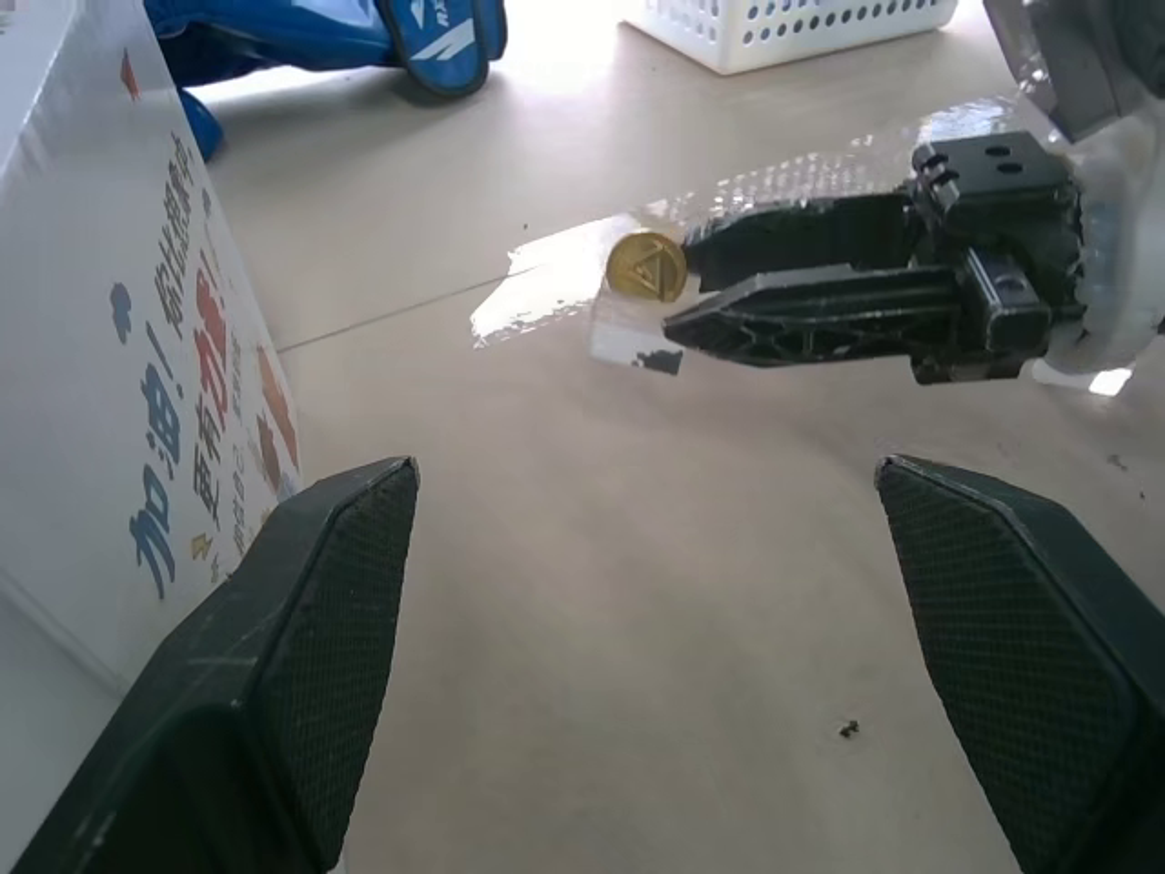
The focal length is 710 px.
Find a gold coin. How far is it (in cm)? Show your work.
Pixel: (648, 266)
Edges: (609, 258), (686, 272)
Size in the image = sqrt((686 - 609)^2 + (272 - 258)^2) = 78 px
Real size: about 2.5 cm
Distance = focal length * real size / size in the image = 710 * 2.5 / 78 = 22.8 cm
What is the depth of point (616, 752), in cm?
17.7
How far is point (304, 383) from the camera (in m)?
0.280
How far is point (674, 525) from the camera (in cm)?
23.1
